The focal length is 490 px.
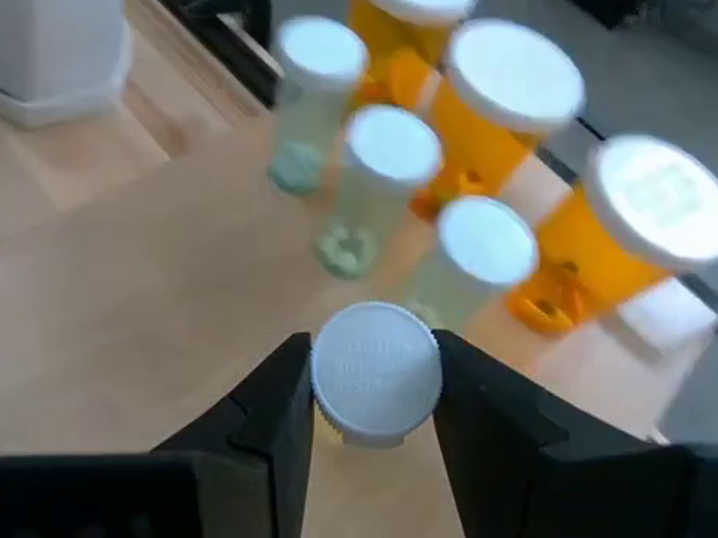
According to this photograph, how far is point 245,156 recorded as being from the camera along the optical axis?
19.6 centimetres

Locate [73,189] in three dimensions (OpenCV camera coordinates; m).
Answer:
(-0.202, -0.056, 0.332)

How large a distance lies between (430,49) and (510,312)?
0.102m

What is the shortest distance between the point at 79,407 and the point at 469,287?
0.382ft

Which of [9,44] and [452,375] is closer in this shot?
[452,375]

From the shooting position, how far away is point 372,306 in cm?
9.8

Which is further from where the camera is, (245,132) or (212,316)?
(245,132)

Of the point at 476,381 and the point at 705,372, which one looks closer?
the point at 476,381

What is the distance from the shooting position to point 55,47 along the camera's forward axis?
30.1 cm

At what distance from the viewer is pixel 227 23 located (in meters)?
0.429

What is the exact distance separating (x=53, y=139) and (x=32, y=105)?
2.7 cm

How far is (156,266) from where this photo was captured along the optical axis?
0.539 ft

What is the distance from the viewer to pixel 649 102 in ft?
6.731

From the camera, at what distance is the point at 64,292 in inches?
6.01

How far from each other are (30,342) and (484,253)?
136 mm

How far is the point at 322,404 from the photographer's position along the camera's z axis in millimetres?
90

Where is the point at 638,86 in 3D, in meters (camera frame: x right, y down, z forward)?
(1.158, -0.758, 2.090)

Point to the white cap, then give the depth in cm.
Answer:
[375, 372], 9.3 cm
